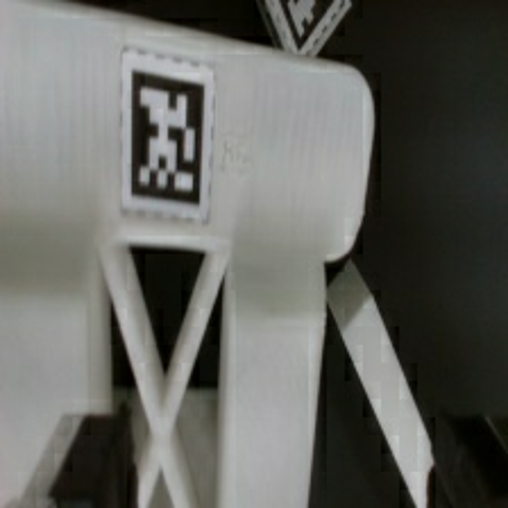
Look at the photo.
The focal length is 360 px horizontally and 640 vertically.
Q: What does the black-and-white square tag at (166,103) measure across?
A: Something like 2.6 centimeters.
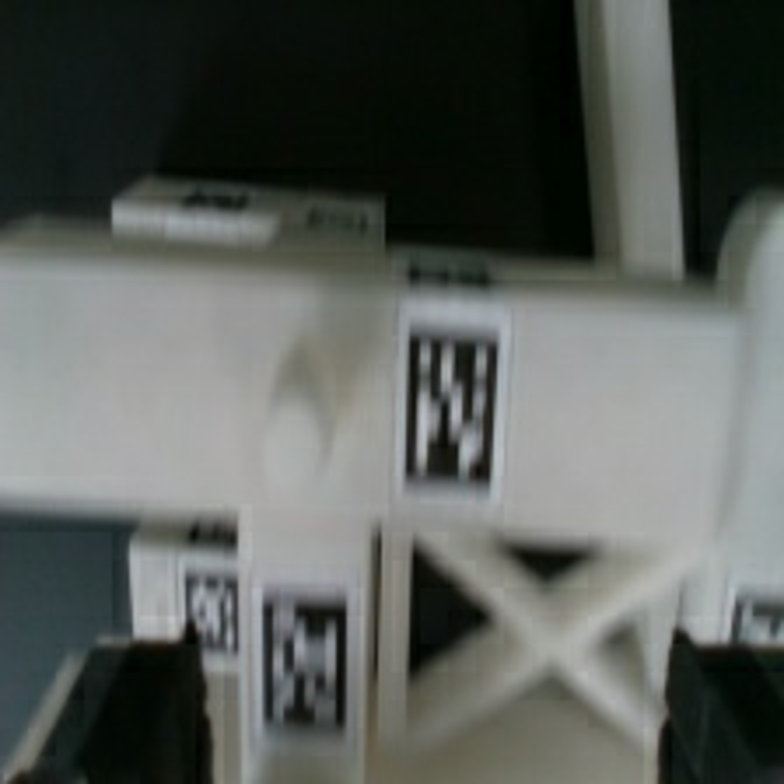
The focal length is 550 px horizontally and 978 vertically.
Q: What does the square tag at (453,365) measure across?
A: Something like 2.4 centimeters.
